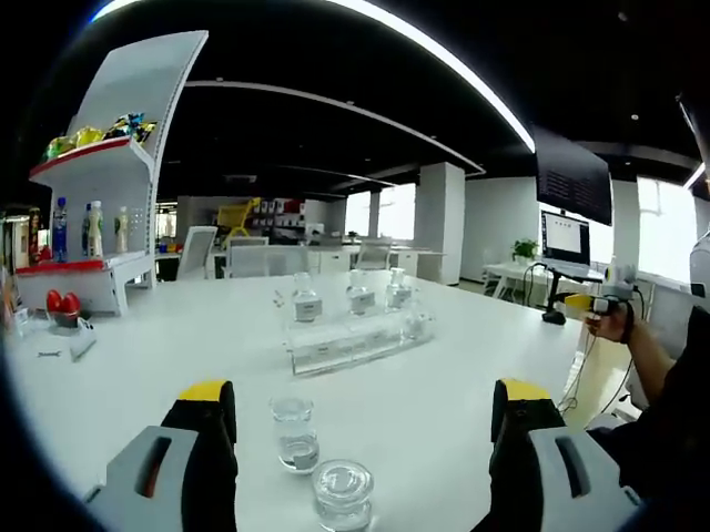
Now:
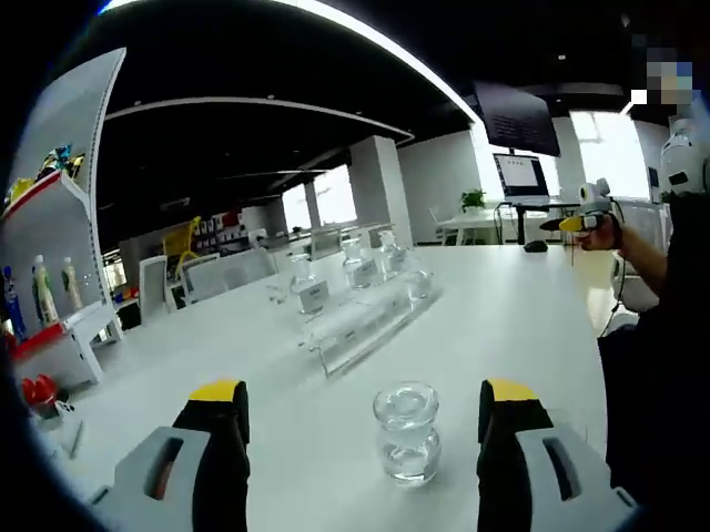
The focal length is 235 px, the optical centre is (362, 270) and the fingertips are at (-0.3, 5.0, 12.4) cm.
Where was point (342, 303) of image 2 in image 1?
[332, 322]
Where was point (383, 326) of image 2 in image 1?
[360, 352]
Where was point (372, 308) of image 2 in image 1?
[354, 335]
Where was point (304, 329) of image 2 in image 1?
[287, 334]
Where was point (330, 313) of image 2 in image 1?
[317, 327]
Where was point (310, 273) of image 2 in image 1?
[311, 290]
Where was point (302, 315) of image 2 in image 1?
[293, 321]
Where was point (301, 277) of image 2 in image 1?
[303, 292]
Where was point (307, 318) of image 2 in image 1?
[295, 326]
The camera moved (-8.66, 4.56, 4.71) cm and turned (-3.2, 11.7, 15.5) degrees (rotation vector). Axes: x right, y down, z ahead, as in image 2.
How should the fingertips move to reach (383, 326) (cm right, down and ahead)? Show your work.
Same point in image 1: (360, 352)
Lens distortion: small
Without the rotation = (360, 352) rotated by (3.2, -11.7, -15.5) degrees = (333, 343)
Parallax in x = 333 - 383 = -50 px
Pixels from centre = 333 - 362 = -29 px
Depth = (focal length * move right - pixels from centre * move ahead) / parallax = (235 * (-8.66) - (-29) * 4.71) / (-50) = (-2035.1 - (-136.59)) / (-50) = -1898.51 / (-50) = 38.0 cm
Right of the camera ≈ 3.4 cm
Down from the camera ≈ 9.3 cm
From the fingertips = (right, down, depth) - fingertips = (3.4, 9.3, 38.0) - (-0.3, 5.0, 12.4) = (3.7, 4.3, 25.6) cm
Between the fingers? no
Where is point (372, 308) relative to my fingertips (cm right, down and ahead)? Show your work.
Same point in image 1: (354, 335)
Lens distortion: small
Without the rotation = (354, 335) rotated by (3.2, -11.7, -15.5) degrees = (322, 329)
Parallax in x = 322 - 372 = -50 px
Pixels from centre = 322 - 362 = -40 px
Depth = (focal length * move right - pixels from centre * move ahead) / parallax = (235 * (-8.66) - (-40) * 4.71) / (-50) = (-2035.1 - (-188.4)) / (-50) = -1846.7 / (-50) = 36.9 cm
Right of the camera = (x - centre x) * depth / focal length = (372 - 362) * 36.9 / 235 = 1.6 cm
Down from the camera = (y - centre y) * depth / focal length = (308 - 270) * 36.9 / 235 = 6.0 cm
From the fingertips = (right, down, depth) - fingertips = (1.6, 6.0, 36.9) - (-0.3, 5.0, 12.4) = (1.9, 1.0, 24.5) cm
Between the fingers? no
